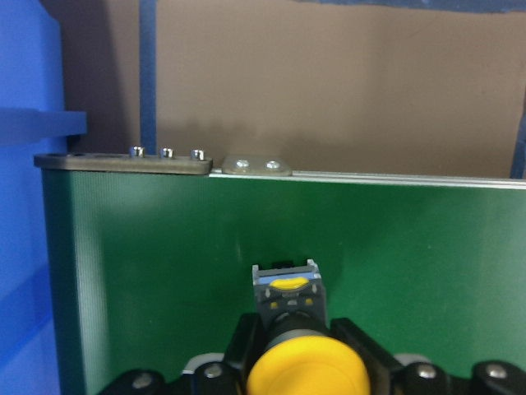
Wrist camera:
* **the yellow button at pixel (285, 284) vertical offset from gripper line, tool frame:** 20 mm up.
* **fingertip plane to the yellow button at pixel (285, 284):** 8 mm.
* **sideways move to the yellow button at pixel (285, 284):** 4 mm left.
